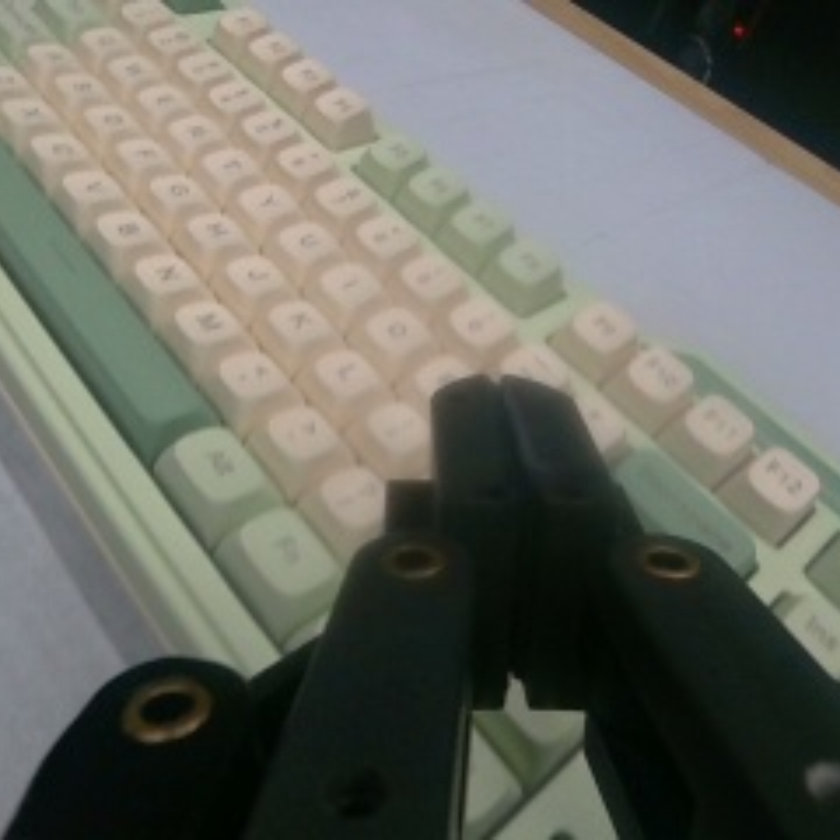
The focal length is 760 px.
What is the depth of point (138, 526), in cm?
14.7
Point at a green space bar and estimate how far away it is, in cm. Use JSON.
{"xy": [152, 404], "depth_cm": 15.6}
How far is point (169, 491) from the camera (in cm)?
15.1
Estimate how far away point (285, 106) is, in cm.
24.3
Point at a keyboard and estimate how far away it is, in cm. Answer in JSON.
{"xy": [225, 271], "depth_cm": 18.5}
